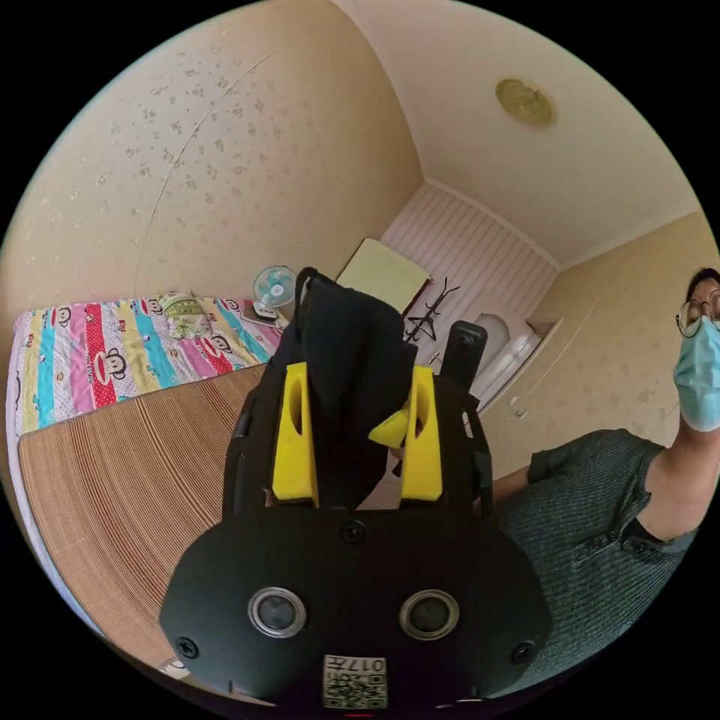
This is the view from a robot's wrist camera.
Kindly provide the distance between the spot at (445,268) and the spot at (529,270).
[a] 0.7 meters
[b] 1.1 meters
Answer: b
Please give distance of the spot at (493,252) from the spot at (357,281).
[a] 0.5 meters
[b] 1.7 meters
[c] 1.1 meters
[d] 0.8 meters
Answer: b
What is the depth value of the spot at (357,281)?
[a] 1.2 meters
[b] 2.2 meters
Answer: b
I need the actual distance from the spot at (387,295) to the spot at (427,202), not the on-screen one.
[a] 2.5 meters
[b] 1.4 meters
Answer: b
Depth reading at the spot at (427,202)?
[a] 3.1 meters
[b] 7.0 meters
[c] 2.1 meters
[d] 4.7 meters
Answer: c
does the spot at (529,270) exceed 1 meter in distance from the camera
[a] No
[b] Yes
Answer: b
